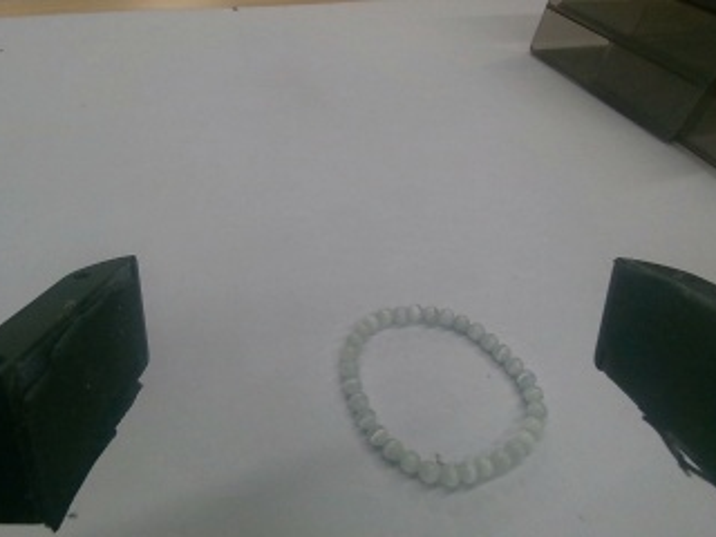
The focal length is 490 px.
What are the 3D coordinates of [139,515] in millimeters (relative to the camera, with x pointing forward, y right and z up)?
(119, -56, -63)

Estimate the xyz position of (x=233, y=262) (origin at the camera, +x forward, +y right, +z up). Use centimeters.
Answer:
(18.5, -4.8, 0.2)

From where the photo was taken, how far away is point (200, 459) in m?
0.13

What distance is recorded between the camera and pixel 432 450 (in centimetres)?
14.6

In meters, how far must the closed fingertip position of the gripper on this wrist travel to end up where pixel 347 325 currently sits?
0.06

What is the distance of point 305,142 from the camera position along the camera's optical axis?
0.25 m

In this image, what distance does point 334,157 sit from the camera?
0.25 metres

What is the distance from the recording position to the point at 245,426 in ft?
0.46

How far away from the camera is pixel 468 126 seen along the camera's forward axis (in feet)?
0.95

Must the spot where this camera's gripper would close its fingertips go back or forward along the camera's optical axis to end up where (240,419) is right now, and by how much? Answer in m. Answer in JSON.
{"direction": "forward", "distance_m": 0.030}

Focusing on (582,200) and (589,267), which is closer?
(589,267)

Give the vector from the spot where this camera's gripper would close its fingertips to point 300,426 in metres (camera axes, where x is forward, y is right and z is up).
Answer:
(0.032, -0.018, -0.045)

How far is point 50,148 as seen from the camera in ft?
0.72

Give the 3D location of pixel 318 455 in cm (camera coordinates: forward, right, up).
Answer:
(13.9, -1.1, -5.4)

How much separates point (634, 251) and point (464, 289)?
9.2 centimetres

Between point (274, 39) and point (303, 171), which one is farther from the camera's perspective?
point (274, 39)

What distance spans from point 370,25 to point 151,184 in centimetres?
26.1

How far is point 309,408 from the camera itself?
0.488 ft

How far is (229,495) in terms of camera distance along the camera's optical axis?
127 millimetres

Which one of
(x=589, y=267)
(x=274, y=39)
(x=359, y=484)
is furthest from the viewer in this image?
(x=274, y=39)

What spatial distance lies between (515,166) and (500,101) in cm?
7.7

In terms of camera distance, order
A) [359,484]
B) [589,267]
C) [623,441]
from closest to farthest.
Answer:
[359,484]
[623,441]
[589,267]

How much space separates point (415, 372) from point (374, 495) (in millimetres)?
44

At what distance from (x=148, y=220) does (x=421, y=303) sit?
4.54 inches

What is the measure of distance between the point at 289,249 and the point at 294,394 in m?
0.07

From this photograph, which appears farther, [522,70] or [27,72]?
[522,70]

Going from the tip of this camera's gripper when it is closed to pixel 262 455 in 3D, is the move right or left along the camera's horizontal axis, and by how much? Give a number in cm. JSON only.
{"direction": "left", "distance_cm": 2.8}
